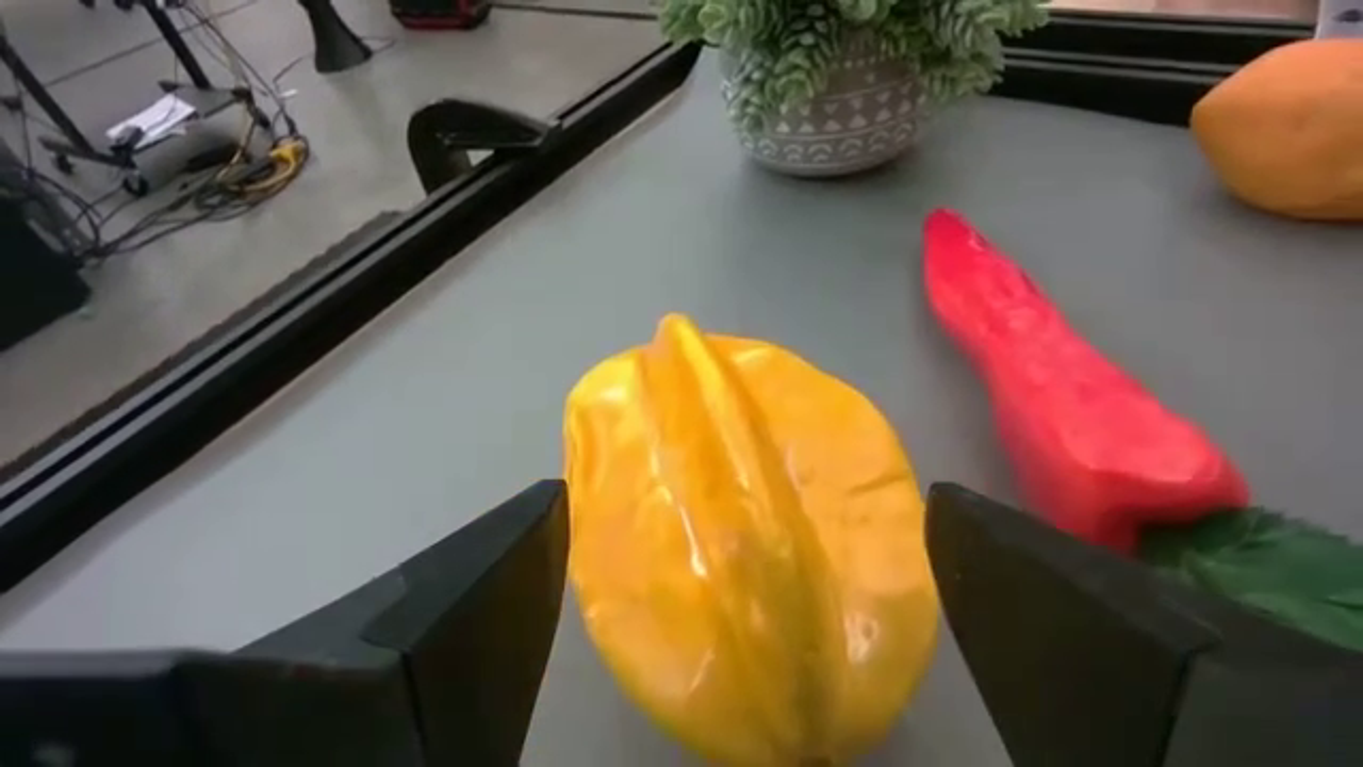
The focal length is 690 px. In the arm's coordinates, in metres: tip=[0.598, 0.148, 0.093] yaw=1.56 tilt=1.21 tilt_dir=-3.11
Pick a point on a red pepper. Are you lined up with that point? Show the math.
Red pepper: at (1119, 465)
Spot straight below the gripper: (752, 526)
Gap right in the image ≈ 0.077 m
Gap up in the image ≈ 0.027 m
Image right, in the arm's axes = (cos(yaw), sin(yaw)) = (cos(1.56), sin(1.56)) = (0.011, 1.000)
Image up, in the arm's axes = (-sin(yaw), cos(yaw)) = (-1.000, 0.011)
Move = gap right × image right + gap up × image up = 0.077 × (0.011, 1.000) + 0.027 × (-1.000, 0.011) = (-0.026, 0.077) m
New position = tip + move = (0.598, 0.148) + (-0.026, 0.077) = (0.572, 0.225) m
Distance to move = √((-0.026)² + 0.077²) = 0.081 m
Lined up (within 0.02 m)? 0.081 ≥ 0.02, so no
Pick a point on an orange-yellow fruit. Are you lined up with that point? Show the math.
Orange-yellow fruit: at (1281, 116)
Spot straight below the gripper: (752, 526)
Gap right in the image ≈ 0.178 m
Gap up in the image ≈ 0.151 m
Image right, in the arm's axes = (cos(yaw), sin(yaw)) = (cos(1.56), sin(1.56)) = (0.011, 1.000)
Image up, in the arm's axes = (-sin(yaw), cos(yaw)) = (-1.000, 0.011)
Move = gap right × image right + gap up × image up = 0.178 × (0.011, 1.000) + 0.151 × (-1.000, 0.011) = (-0.149, 0.180) m
New position = tip + move = (0.598, 0.148) + (-0.149, 0.180) = (0.449, 0.328) m
Distance to move = √((-0.149)² + 0.180²) = 0.234 m
Lined up (within 0.02 m)? 0.234 ≥ 0.02, so no
